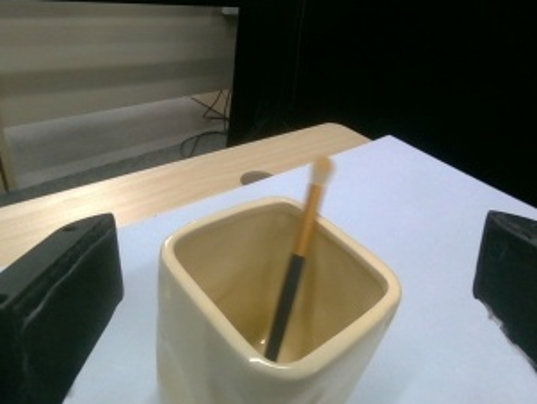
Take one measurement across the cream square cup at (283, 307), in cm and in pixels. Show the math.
True size ≈ 9.7 cm
Endpoints: (159, 307), (397, 307)
Size in pixels = 397 − 159 = 238 px
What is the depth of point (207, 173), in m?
0.454
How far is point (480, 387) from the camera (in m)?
0.255
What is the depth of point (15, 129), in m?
1.399
